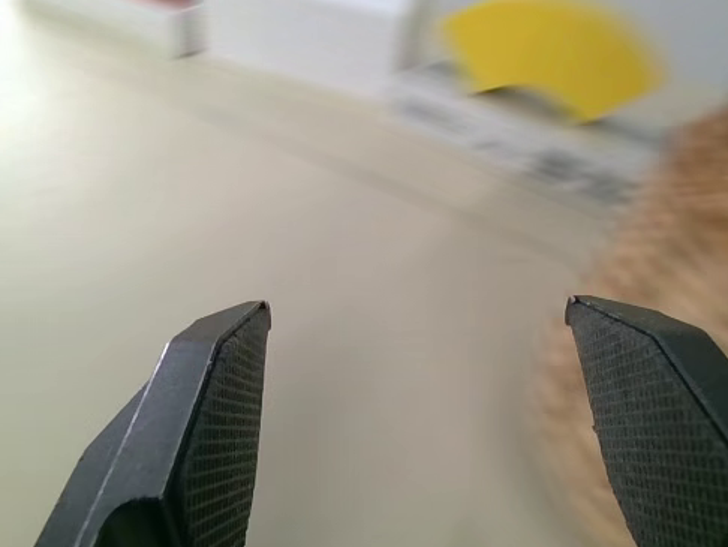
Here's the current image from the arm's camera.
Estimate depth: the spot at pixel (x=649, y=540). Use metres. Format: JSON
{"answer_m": 0.074}
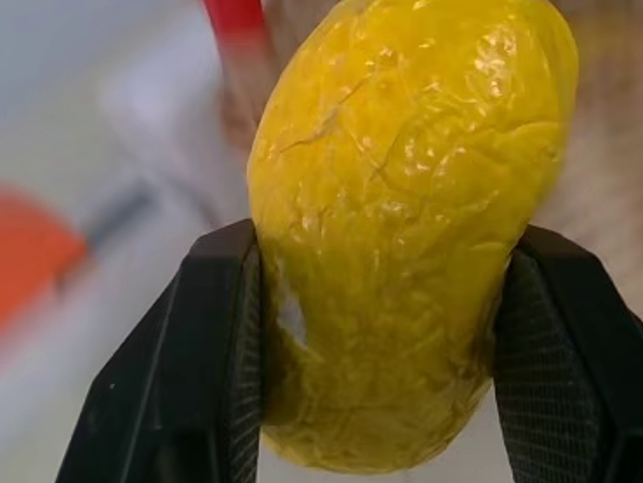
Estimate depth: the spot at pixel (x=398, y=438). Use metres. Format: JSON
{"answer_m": 0.092}
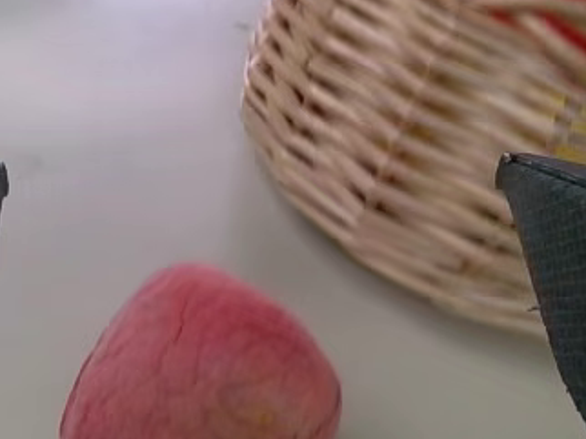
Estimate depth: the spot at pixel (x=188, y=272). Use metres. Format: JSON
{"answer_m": 0.157}
